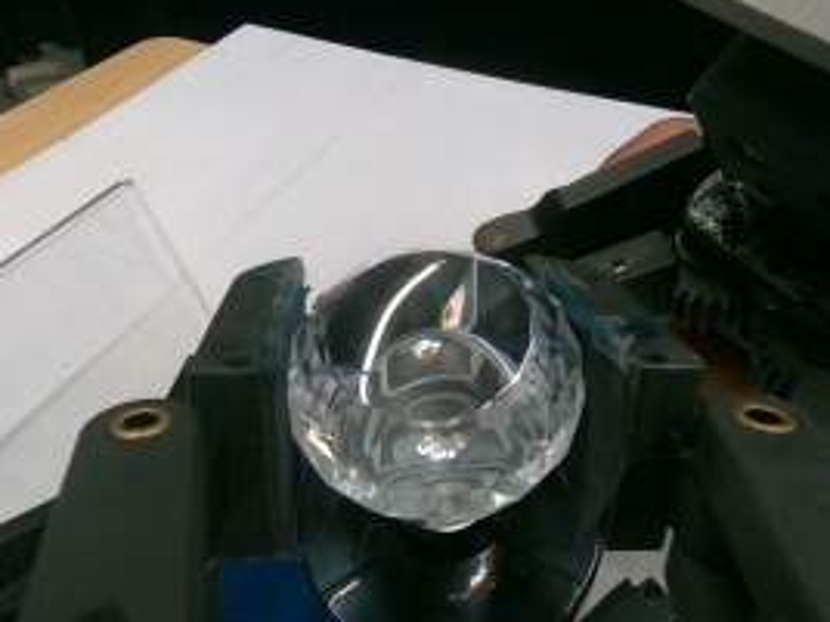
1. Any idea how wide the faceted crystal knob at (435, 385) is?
That'd be about 4.2 cm.
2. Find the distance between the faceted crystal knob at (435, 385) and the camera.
Roughly 9.4 cm.
